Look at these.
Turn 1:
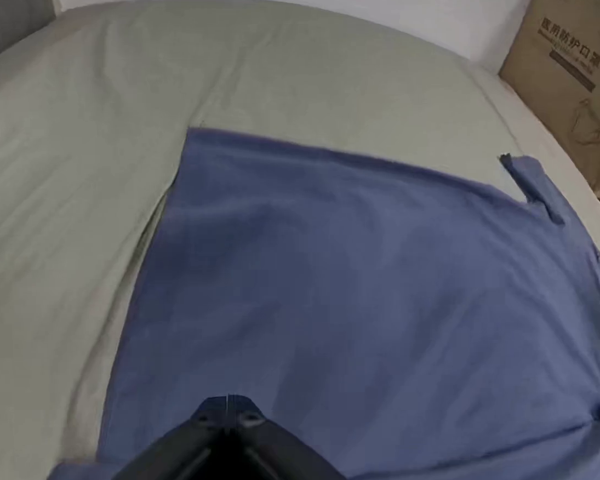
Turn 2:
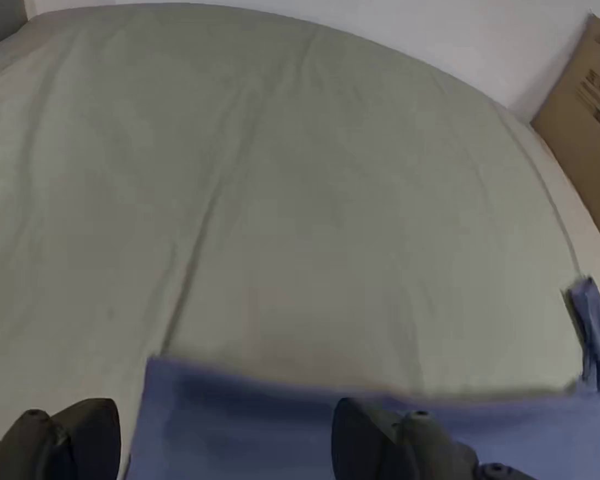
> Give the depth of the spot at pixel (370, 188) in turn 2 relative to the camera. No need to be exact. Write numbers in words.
twenty-seven centimetres
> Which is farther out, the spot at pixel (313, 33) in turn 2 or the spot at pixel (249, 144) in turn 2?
the spot at pixel (313, 33) in turn 2
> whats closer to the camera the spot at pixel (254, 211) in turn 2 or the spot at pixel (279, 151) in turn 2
the spot at pixel (254, 211) in turn 2
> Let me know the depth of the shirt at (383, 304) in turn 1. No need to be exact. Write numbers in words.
twenty-one centimetres
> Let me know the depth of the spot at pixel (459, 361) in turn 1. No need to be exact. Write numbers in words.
twenty centimetres
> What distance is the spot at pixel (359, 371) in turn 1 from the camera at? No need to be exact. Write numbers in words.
eighteen centimetres
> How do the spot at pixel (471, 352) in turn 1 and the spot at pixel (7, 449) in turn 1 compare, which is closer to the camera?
the spot at pixel (7, 449) in turn 1
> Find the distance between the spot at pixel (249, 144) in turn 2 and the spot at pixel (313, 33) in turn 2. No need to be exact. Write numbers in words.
forty-seven centimetres
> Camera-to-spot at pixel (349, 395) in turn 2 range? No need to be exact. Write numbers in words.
sixteen centimetres
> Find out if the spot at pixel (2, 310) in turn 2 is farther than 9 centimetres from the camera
yes
